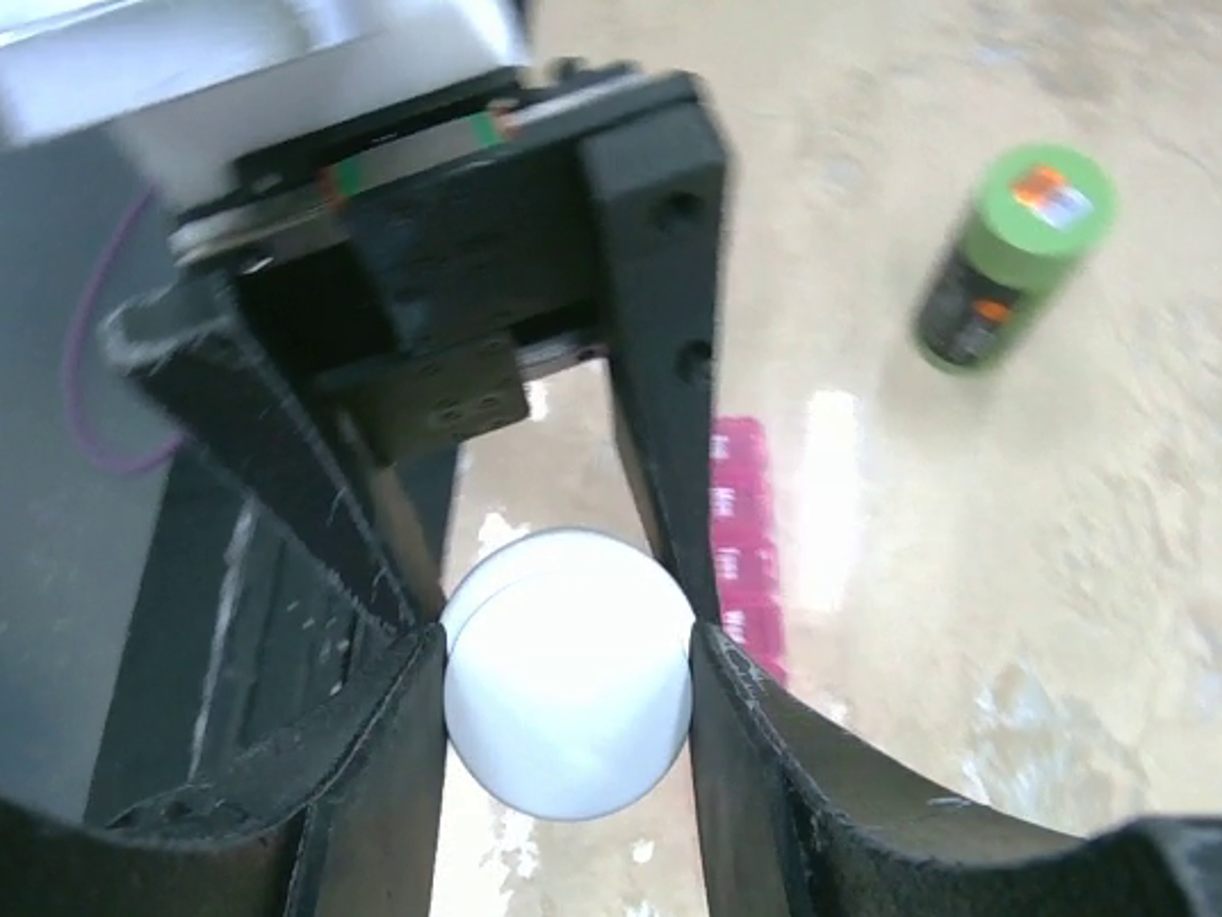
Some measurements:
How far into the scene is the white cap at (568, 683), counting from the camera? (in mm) 137mm
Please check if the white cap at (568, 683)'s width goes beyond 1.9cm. Yes
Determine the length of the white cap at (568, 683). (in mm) 48mm
